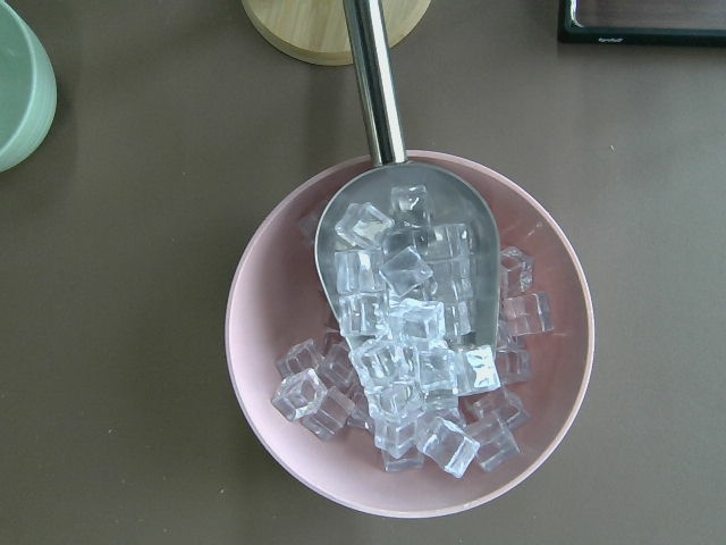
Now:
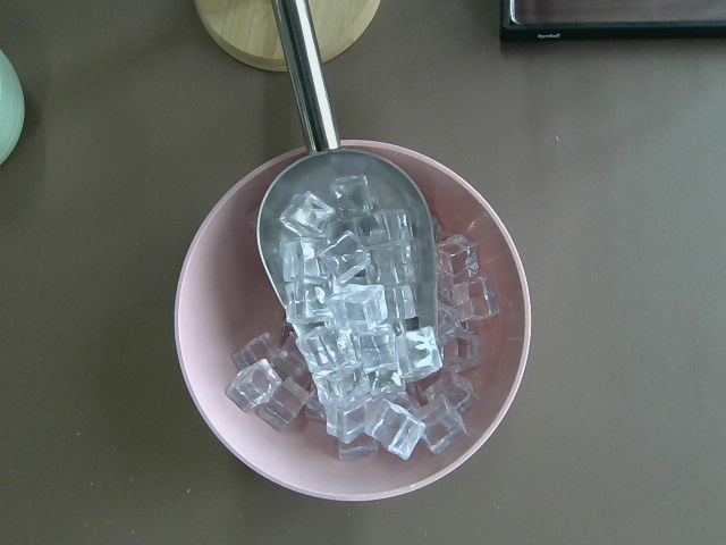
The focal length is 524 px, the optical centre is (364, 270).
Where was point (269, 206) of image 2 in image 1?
[327, 216]
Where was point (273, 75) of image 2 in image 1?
[318, 69]
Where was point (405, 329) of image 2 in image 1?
[462, 346]
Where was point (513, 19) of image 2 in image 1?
[574, 21]
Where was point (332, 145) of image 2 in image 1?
[399, 158]
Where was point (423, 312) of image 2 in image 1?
[480, 328]
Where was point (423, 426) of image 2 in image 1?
[478, 445]
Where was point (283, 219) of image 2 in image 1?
[339, 229]
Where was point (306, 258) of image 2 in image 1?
[362, 270]
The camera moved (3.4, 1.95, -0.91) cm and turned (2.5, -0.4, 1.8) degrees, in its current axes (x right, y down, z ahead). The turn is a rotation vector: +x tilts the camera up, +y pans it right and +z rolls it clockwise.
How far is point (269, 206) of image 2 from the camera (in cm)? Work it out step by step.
Same point in image 1: (327, 216)
Lens distortion: small
Corrected for the turn = (327, 216) rotated by (-2.5, 0.4, -1.8) degrees = (329, 240)
Disparity in x = 329 - 269 = 60 px
Pixels from centre = 329 - 364 = -35 px
Depth = (focal length × move right - pixels from centre × move ahead) / disparity = (524 × 3.4 - (-35) × (-0.91)) / 60 = (1781.6 - 31.85) / 60 = 1749.75 / 60 = 29.2 cm
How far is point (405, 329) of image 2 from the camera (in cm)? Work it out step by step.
Same point in image 1: (462, 346)
Lens distortion: small
Corrected for the turn = (462, 346) rotated by (-2.5, 0.4, -1.8) degrees = (469, 366)
Disparity in x = 469 - 405 = 64 px
Pixels from centre = 469 - 364 = 105 px
Depth = (focal length × move right - pixels from centre × move ahead) / disparity = (524 × 3.4 - 105 × (-0.91)) / 64 = (1781.6 - (-95.55)) / 64 = 1877.15 / 64 = 29.3 cm
